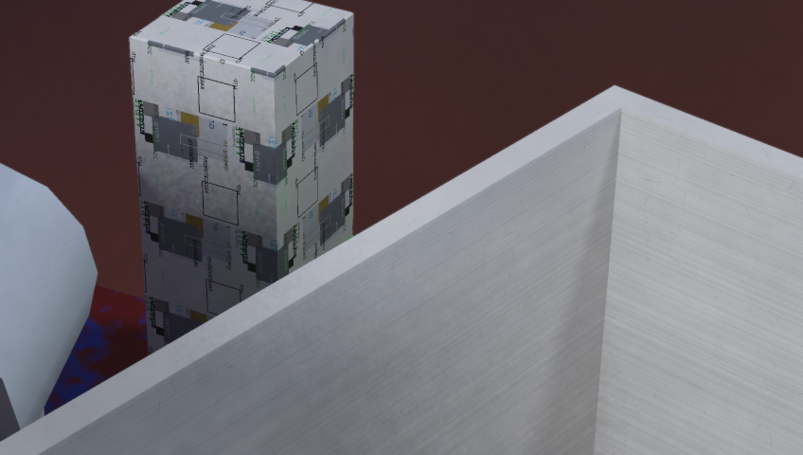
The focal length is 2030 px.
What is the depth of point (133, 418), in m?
0.611
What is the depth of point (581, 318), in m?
0.805
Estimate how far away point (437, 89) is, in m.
2.863
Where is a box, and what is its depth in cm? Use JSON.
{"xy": [239, 151], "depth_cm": 87.1}
